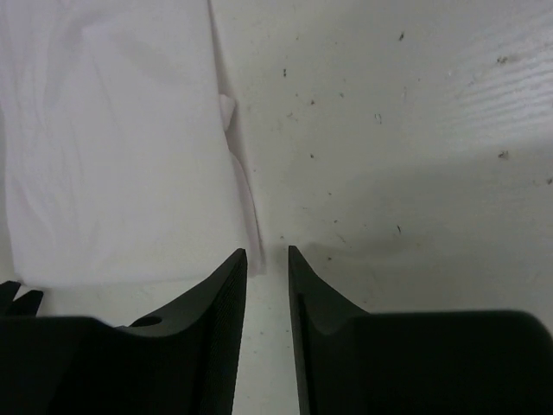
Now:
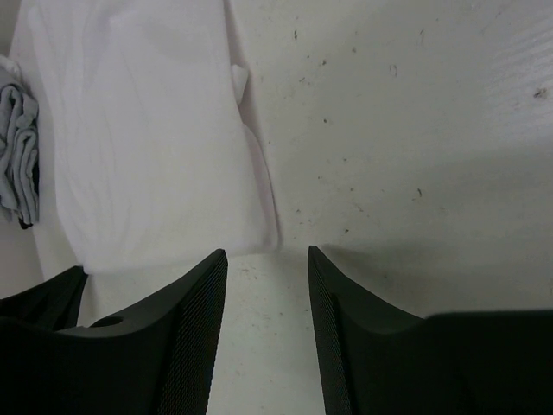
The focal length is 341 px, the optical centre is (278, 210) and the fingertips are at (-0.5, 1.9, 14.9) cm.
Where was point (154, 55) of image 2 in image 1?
[132, 72]
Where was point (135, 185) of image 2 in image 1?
[105, 199]
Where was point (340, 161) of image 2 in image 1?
[324, 193]
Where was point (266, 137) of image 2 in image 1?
[251, 165]
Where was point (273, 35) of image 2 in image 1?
[262, 69]
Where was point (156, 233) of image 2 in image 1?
[129, 250]
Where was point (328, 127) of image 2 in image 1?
[314, 162]
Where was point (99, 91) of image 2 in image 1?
[66, 99]
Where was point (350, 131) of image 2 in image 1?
[335, 168]
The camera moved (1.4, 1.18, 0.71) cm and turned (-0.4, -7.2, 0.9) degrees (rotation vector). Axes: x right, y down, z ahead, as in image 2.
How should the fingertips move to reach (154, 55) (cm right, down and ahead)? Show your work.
Match in image 1: (132, 72)
Lens distortion: small
With the camera's turn undone = (132, 72) rotated by (0.4, 7.2, -0.9) degrees = (178, 77)
Parallax in x = 178 − 154 = 24 px
Pixels from centre = 178 − 278 = -100 px
Depth = (focal length × move right − pixels from centre × move ahead) / parallax = (341 × 1.4 − (-100) × 0.71) / 24 = (477.4 − (-71)) / 24 = 548.4 / 24 = 22.8 cm
Right of the camera ≈ -8.4 cm
Down from the camera ≈ -10.5 cm
From the fingertips = (right, down, depth) − fingertips = (-8.4, -10.5, 22.8) − (-0.5, 1.9, 14.9) = (-7.9, -12.4, 7.9) cm
Between the fingers? no
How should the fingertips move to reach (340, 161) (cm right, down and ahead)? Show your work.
Match in image 1: (324, 193)
Lens distortion: small
With the camera's turn undone = (324, 193) rotated by (0.4, 7.2, -0.9) degrees = (368, 189)
Parallax in x = 368 − 340 = 28 px
Pixels from centre = 368 − 278 = 90 px
Depth = (focal length × move right − pixels from centre × move ahead) / parallax = (341 × 1.4 − 90 × 0.71) / 28 = (477.4 − 63.9) / 28 = 413.5 / 28 = 14.8 cm
Right of the camera = (x − centre x) × depth / focal length = (340 − 278) × 14.8 / 341 = 2.7 cm
Down from the camera = (y − centre y) × depth / focal length = (161 − 210) × 14.8 / 341 = -2.1 cm
From the fingertips = (right, down, depth) − fingertips = (2.7, -2.1, 14.8) − (-0.5, 1.9, 14.9) = (3.2, -4.0, -0.1) cm
Between the fingers? no
